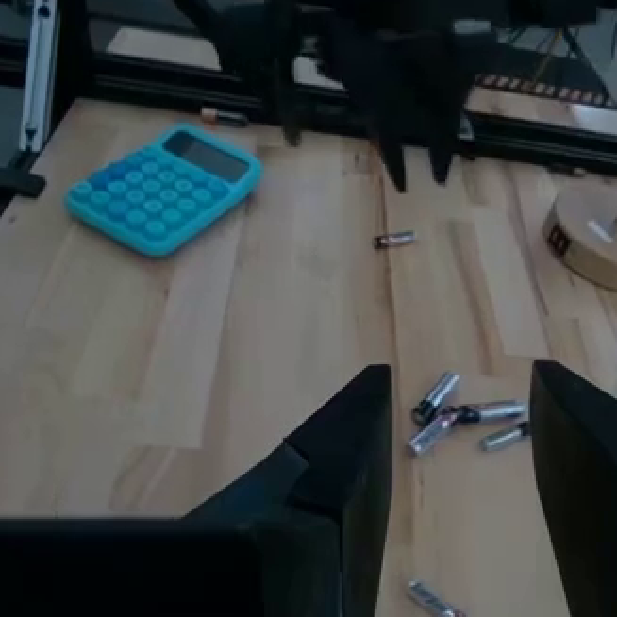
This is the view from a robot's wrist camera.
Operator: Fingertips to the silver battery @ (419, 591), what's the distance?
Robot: 30.2 cm.
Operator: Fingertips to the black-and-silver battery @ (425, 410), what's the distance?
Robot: 35.0 cm.
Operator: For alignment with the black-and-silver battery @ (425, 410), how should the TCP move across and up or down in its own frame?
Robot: Right: 1.3 cm, down: 19.1 cm.
